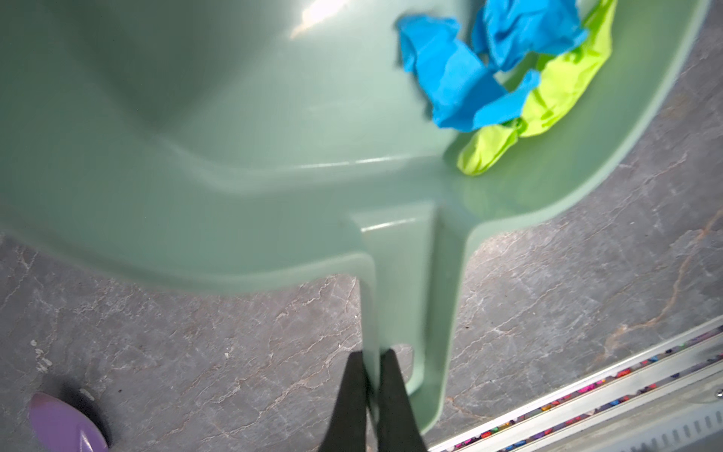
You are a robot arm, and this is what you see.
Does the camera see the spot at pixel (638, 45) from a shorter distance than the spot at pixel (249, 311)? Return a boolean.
True
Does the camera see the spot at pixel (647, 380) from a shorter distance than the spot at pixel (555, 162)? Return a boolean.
False
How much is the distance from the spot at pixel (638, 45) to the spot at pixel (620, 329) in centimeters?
27.8
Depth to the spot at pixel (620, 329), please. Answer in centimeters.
23.9
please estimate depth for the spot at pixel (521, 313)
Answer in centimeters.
23.6
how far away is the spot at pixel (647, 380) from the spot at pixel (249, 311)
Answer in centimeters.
40.2
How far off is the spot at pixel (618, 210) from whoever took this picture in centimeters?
21.2
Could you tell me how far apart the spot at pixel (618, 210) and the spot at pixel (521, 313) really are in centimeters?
11.3
